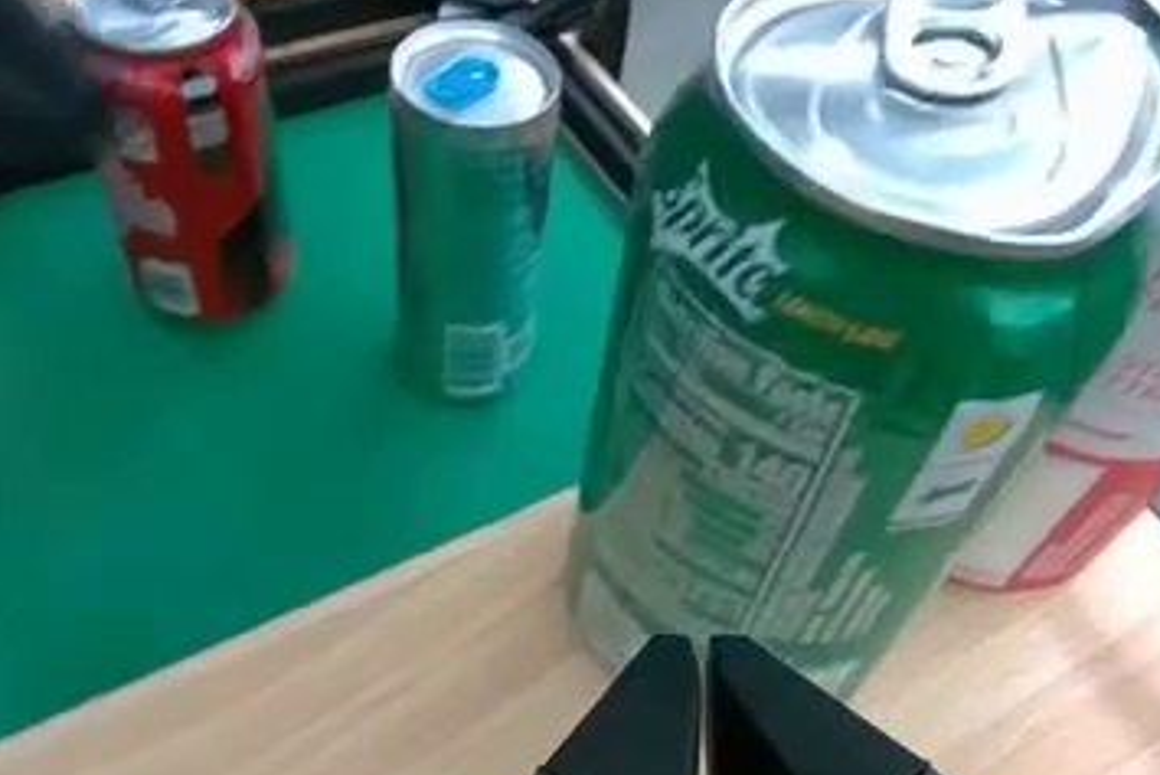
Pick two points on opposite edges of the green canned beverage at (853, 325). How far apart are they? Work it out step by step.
True size ≈ 5.7 cm
Opposite edges: (617, 281), (1092, 370)
Apparent size = √((1092 − 617)² + (370 − 281)²) = 483 px
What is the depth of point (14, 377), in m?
0.396
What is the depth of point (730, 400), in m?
0.126
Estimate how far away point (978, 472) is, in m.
0.128
